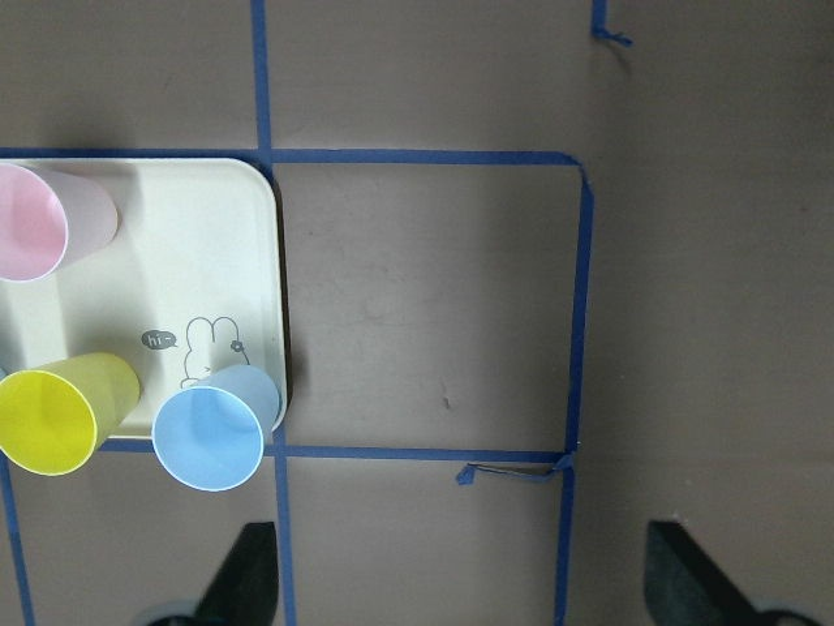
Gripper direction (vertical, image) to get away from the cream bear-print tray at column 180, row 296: down.
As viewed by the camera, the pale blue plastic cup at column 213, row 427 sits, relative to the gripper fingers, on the left.
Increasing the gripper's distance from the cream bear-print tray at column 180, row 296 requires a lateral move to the right.
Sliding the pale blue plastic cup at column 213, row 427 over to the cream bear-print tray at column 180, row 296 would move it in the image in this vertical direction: up.
